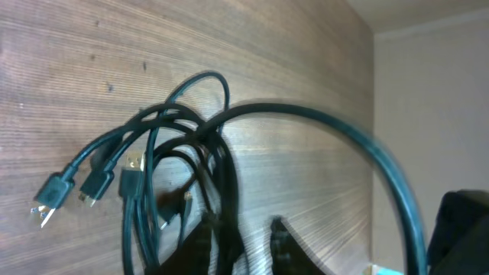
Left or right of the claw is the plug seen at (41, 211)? left
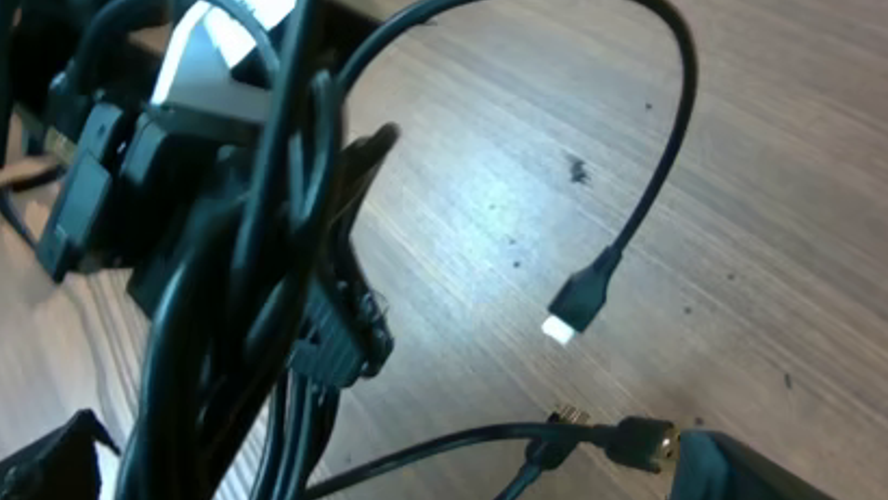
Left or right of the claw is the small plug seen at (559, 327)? right
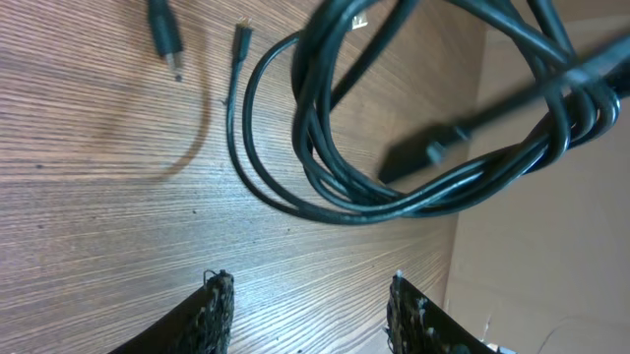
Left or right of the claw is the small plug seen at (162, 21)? left
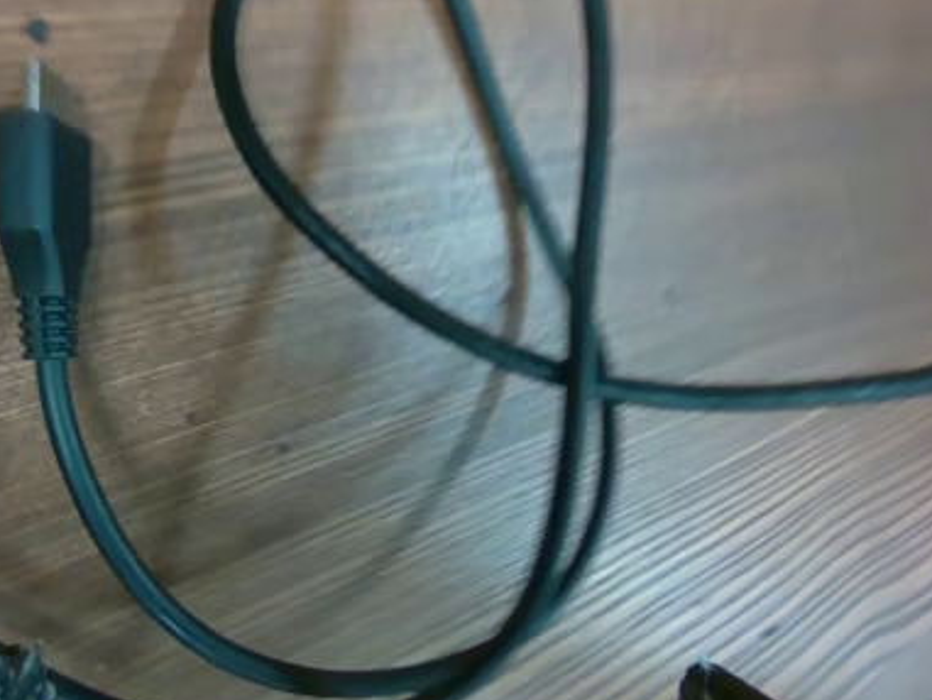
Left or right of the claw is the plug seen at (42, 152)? left
